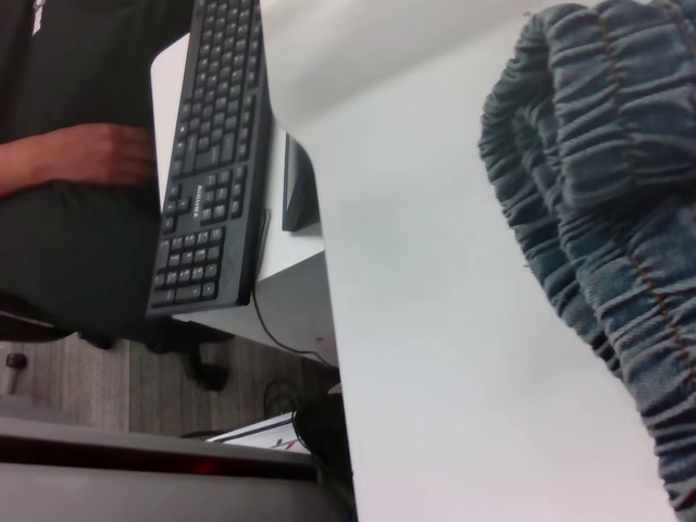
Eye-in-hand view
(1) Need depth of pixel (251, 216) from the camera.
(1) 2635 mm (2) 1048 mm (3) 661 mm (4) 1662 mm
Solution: 3
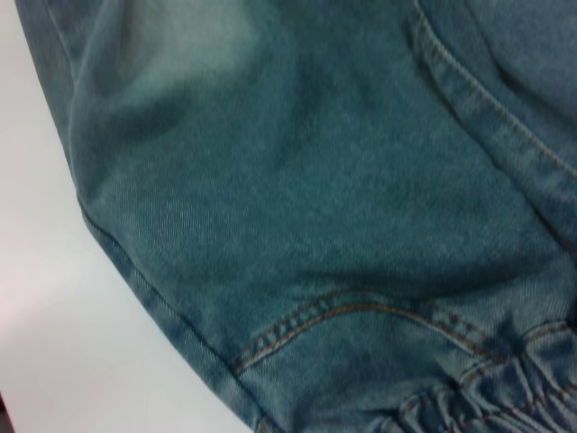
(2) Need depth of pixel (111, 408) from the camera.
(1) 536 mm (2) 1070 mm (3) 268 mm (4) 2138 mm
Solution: 3
